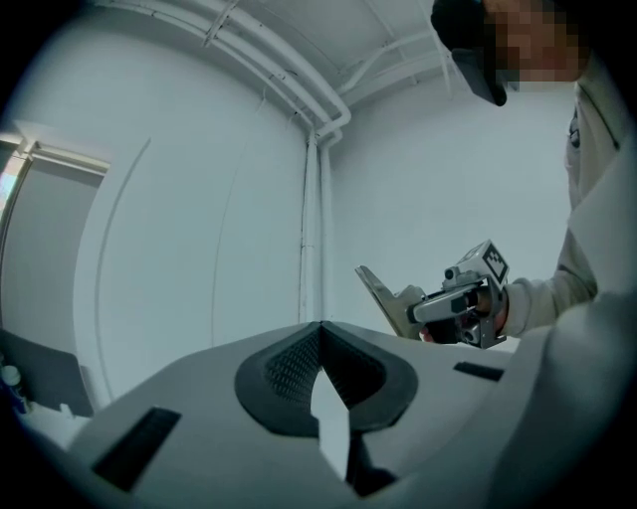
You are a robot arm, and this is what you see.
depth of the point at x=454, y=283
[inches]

8 in

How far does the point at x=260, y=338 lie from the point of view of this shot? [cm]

8 cm

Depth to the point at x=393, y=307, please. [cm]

18 cm

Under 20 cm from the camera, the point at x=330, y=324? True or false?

true

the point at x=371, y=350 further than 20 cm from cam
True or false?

false

